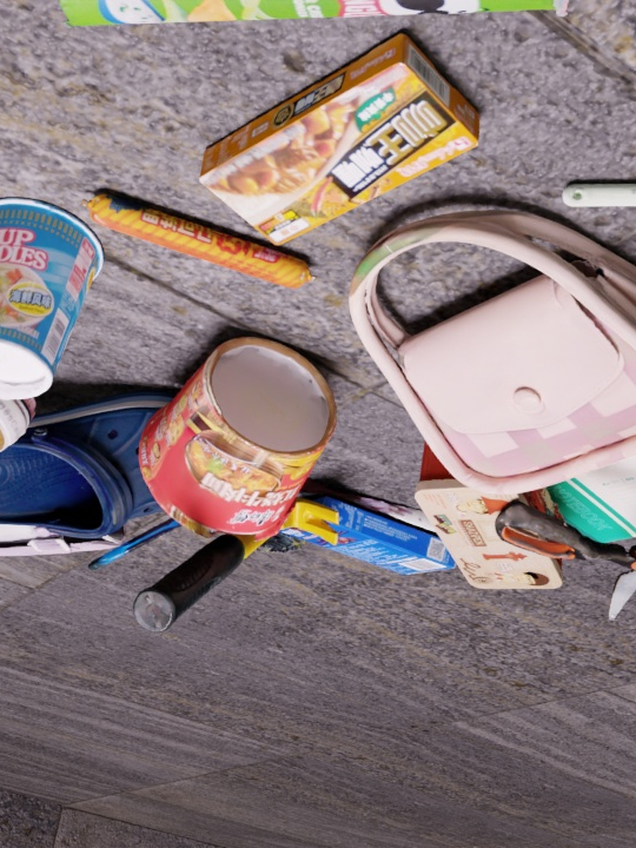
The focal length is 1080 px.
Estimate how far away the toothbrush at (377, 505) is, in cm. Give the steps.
Edge pixels: (303, 486), (432, 525)
Actual size across the view ≈ 12.9 cm
Size in the image = sqrt((432 - 303)^2 + (525 - 486)^2) = 135 px
Distance from the camera = focal length * actual size / size in the image = 1080 * 12.9 / 135 = 103.2 cm
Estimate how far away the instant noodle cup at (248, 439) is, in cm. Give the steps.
Edge pixels: (286, 345), (187, 528)
Actual size across the view ≈ 16.0 cm
Size in the image = sqrt((286 - 187)^2 + (528 - 345)^2) = 208 px
Distance from the camera = focal length * actual size / size in the image = 1080 * 16.0 / 208 = 83.1 cm
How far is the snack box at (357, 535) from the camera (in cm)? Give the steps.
Edge pixels: (280, 531), (453, 567)
Actual size across the view ≈ 17.2 cm
Size in the image = sqrt((453 - 280)^2 + (567 - 531)^2) = 177 px
Distance from the camera = focal length * actual size / size in the image = 1080 * 17.2 / 177 = 104.9 cm
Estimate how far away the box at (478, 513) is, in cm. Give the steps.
Edge pixels: (425, 447), (552, 589)
Actual size across the view ≈ 16.1 cm
Size in the image = sqrt((552 - 425)^2 + (589 - 447)^2) = 191 px
Distance from the camera = focal length * actual size / size in the image = 1080 * 16.1 / 191 = 91.0 cm
